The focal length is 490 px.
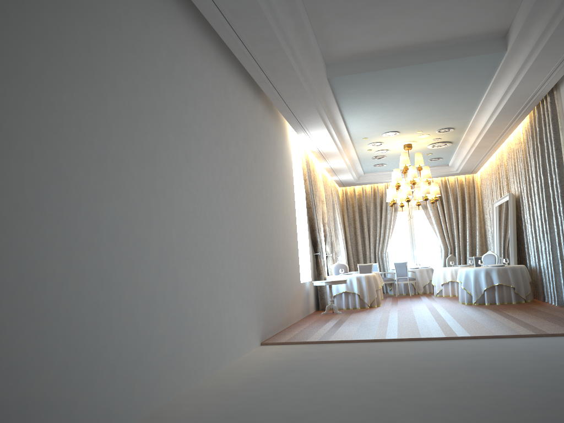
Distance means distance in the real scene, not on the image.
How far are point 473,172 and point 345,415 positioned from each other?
15282mm

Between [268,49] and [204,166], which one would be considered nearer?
[204,166]

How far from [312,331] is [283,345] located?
124cm

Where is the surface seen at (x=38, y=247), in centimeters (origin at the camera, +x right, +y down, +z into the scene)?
(-150, 22, 301)

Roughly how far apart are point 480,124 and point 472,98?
1.83 meters

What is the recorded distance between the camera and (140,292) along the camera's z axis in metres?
4.15

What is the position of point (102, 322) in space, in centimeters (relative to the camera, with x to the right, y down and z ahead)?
(-132, 81, 358)

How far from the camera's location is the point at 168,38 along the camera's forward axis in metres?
5.16

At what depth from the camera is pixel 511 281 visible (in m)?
11.0

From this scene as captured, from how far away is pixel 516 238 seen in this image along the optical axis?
1211 centimetres

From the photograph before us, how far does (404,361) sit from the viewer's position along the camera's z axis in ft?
18.2

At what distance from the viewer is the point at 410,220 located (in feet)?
60.4

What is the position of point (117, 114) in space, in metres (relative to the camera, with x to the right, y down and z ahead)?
(-1.36, -0.80, 4.05)

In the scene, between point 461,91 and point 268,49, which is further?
point 461,91

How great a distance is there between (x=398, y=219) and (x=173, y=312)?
21263 mm

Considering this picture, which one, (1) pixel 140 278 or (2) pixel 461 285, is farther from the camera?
(2) pixel 461 285

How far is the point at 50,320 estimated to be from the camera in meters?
3.06

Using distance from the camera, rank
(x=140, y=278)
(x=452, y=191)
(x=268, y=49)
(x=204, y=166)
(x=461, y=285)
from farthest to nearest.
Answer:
(x=452, y=191) > (x=461, y=285) > (x=268, y=49) > (x=204, y=166) > (x=140, y=278)

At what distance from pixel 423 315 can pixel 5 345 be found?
327 inches

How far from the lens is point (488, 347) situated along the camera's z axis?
239 inches

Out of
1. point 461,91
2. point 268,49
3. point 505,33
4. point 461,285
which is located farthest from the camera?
point 461,285

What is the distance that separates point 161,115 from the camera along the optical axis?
4.84m

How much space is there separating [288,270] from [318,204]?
12.3ft
